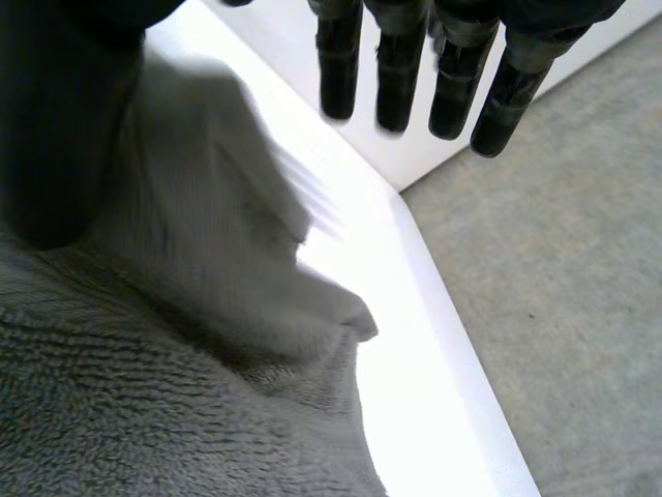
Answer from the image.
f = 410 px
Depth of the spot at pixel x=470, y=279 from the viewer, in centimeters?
Roughly 69.6 centimeters.
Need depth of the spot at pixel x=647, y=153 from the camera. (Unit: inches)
Roughly 23.6 inches.
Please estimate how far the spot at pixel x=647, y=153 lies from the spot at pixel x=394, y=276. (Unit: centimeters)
Roughly 44.2 centimeters.
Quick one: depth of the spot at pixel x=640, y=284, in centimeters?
Roughly 53.8 centimeters.
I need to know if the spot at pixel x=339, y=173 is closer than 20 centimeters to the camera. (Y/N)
N.
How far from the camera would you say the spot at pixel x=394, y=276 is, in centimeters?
Roughly 50.1 centimeters.
